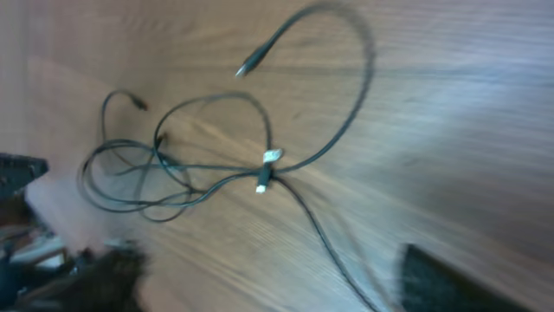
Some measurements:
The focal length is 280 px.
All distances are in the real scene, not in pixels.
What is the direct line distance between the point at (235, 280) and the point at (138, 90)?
33.1cm
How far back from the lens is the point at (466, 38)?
20.5cm
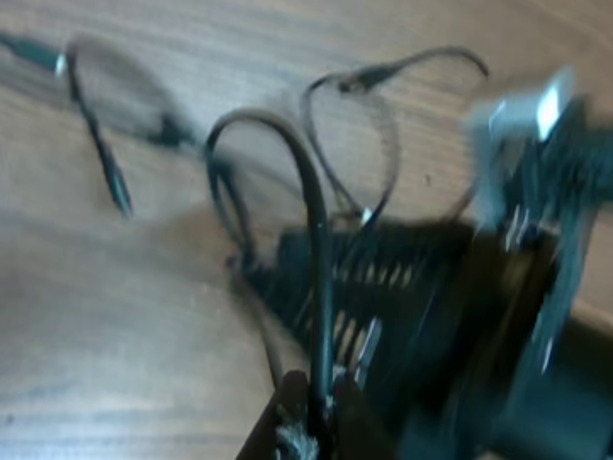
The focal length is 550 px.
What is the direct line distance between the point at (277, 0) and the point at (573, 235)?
28.0cm
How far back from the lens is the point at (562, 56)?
45.6cm
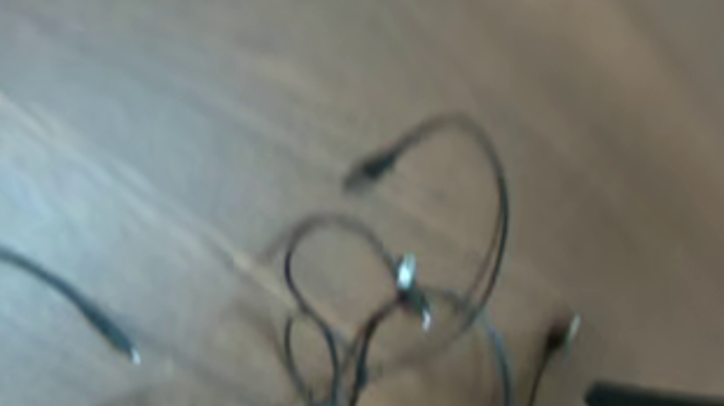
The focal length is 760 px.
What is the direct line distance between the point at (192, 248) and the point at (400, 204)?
16.3cm
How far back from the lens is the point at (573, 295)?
65.9cm
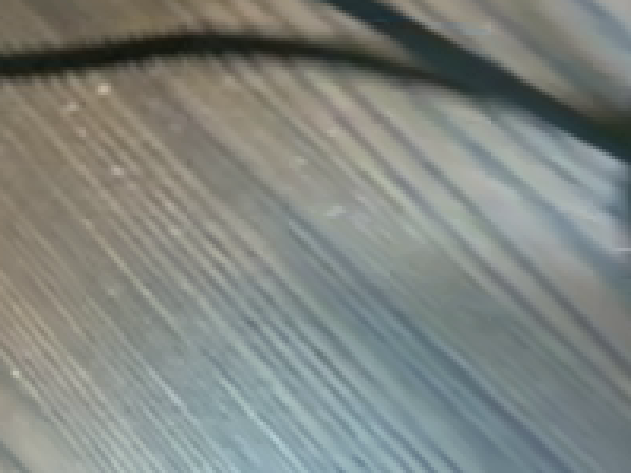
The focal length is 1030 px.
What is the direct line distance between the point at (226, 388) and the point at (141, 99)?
6.9cm
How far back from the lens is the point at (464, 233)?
20.8cm
